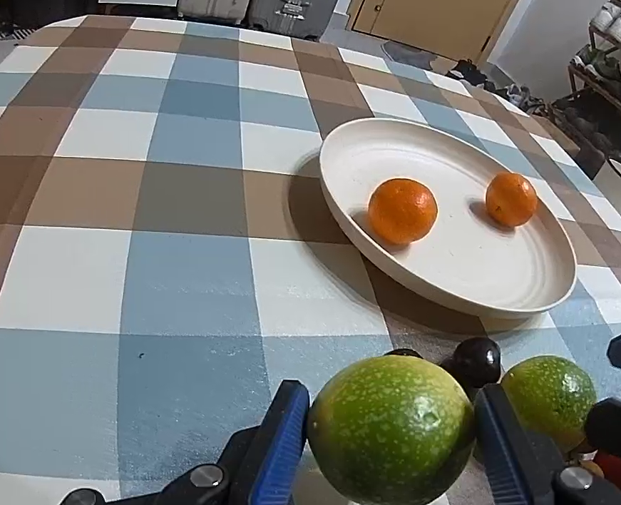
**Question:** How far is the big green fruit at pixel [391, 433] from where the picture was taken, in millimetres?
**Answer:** Close to 99 millimetres.

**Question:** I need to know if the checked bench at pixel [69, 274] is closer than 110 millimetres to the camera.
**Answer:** no

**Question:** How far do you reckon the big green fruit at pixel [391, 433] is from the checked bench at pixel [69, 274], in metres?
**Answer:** ~0.166 metres

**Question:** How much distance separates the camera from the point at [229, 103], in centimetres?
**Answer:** It's about 34.2 centimetres away.

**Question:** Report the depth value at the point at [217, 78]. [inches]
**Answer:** Looks like 14.5 inches.

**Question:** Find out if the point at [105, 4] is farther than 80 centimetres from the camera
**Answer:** yes

